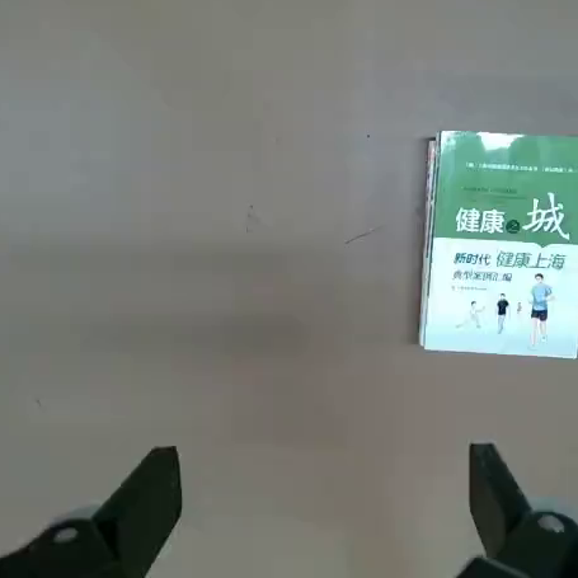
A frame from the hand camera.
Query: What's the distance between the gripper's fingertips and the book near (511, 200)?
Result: The book near (511, 200) is 43.1 cm away.
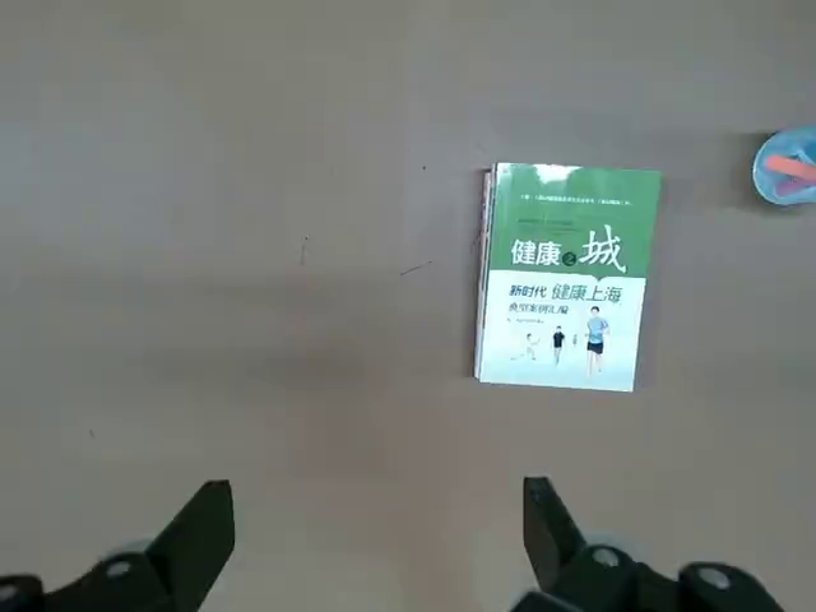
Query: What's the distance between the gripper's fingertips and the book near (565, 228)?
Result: The book near (565, 228) is 43.2 cm away.
